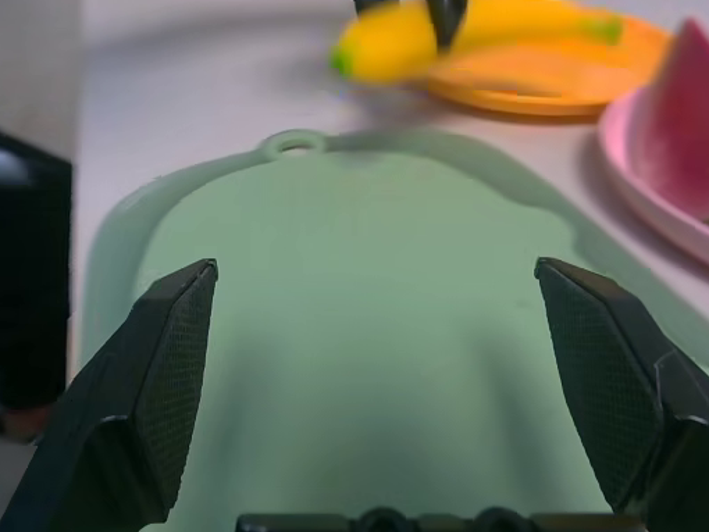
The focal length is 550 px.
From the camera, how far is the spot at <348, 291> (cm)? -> Somewhere near 20.7 centimeters.
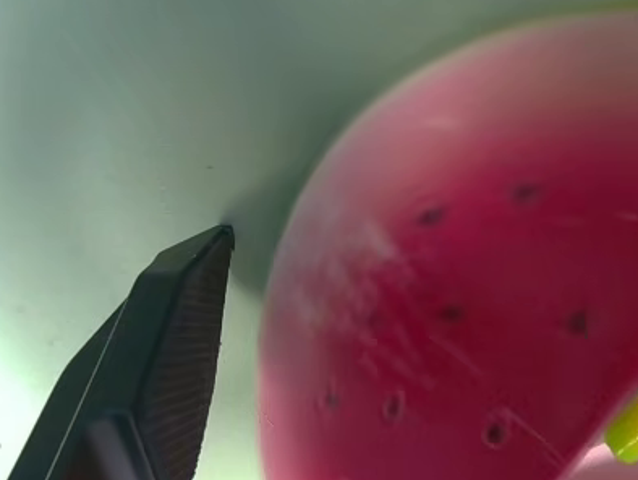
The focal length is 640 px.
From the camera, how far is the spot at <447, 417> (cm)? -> Somewhere near 9.6 centimeters.
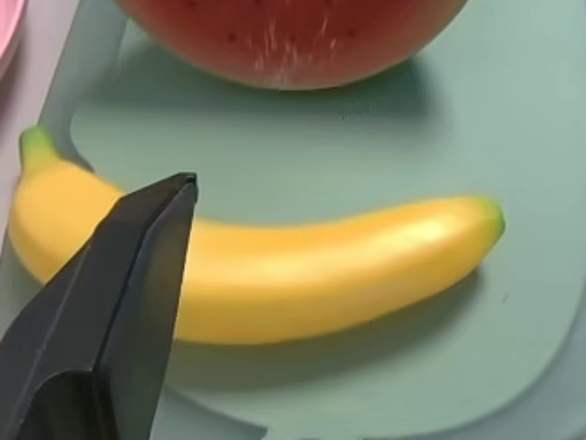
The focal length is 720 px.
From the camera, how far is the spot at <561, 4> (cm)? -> Somewhere near 25.4 centimeters.
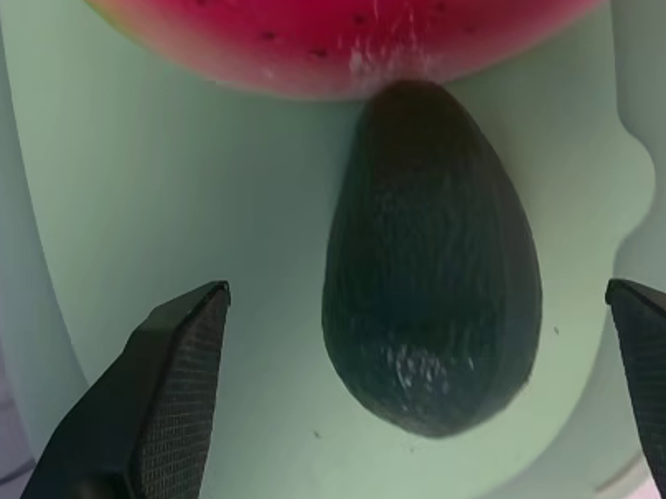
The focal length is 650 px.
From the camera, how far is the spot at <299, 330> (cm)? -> Somewhere near 19.1 centimeters.
